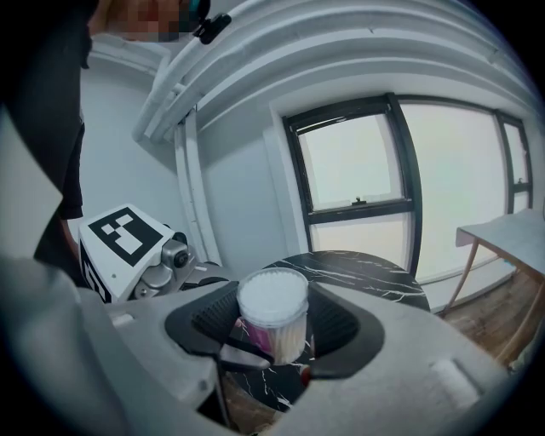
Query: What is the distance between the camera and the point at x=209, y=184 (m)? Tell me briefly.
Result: Estimated at 1.071 m.
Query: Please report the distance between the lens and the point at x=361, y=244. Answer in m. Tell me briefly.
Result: Its depth is about 0.976 m.
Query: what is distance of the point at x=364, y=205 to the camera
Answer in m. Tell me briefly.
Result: Maybe 0.885 m.
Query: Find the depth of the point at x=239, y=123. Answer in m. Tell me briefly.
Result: Approximately 0.834 m.
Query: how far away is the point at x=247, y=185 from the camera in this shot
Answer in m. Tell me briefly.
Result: Looks like 0.908 m.
